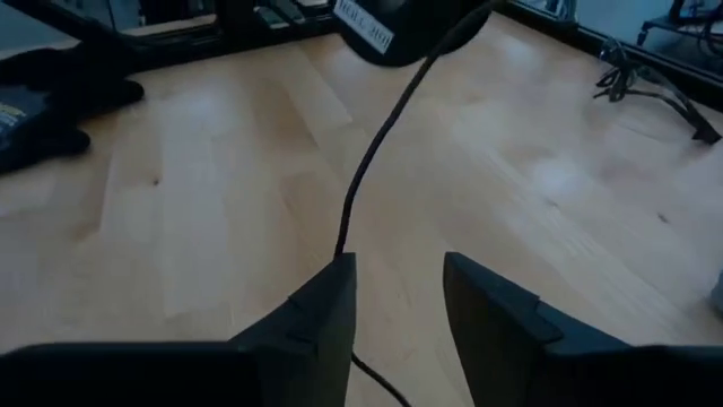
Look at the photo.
- distance from camera to point (175,95): 39.7 centimetres.
- depth reading for point (147,329): 20.1 centimetres.
- measured depth of point (661,270): 21.2 centimetres.
- camera range to point (223,39): 46.6 centimetres.
